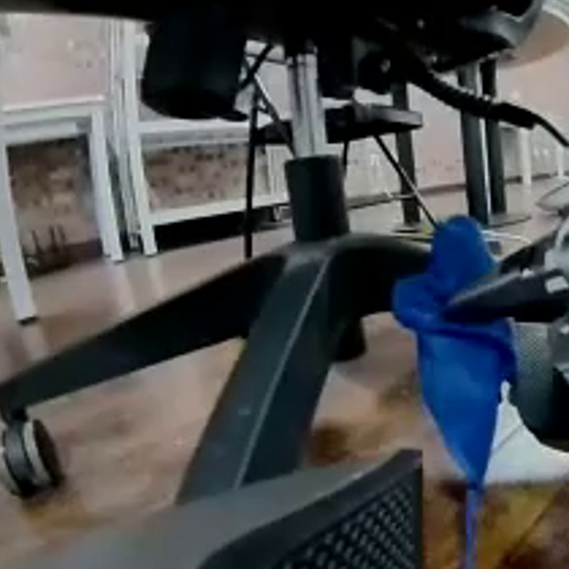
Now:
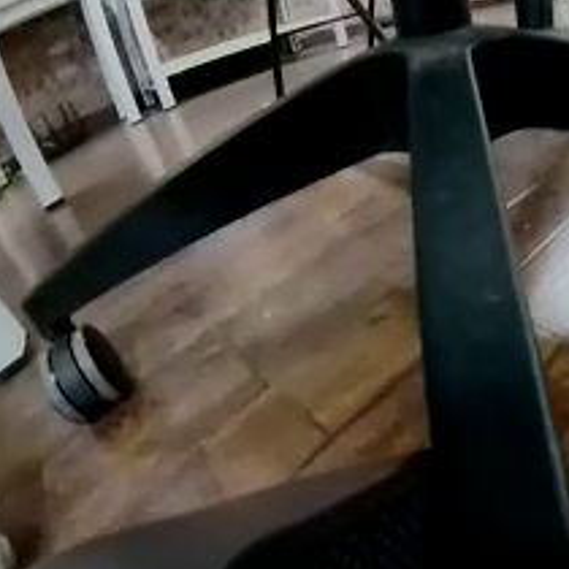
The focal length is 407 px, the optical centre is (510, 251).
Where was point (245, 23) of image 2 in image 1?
[234, 187]
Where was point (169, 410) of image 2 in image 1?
[88, 500]
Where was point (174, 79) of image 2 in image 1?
[159, 229]
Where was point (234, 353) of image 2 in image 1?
[148, 469]
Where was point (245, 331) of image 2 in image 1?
[159, 454]
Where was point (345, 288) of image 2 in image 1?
hidden
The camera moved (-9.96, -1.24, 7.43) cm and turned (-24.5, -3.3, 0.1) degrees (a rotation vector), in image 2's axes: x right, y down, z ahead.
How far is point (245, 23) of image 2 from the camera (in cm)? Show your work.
Same point in image 1: (234, 187)
Lens distortion: too large to triangulate
Depth: about 201.5 cm
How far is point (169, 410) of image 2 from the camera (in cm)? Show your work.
Same point in image 1: (88, 500)
Lens distortion: too large to triangulate
Depth: about 22.0 cm
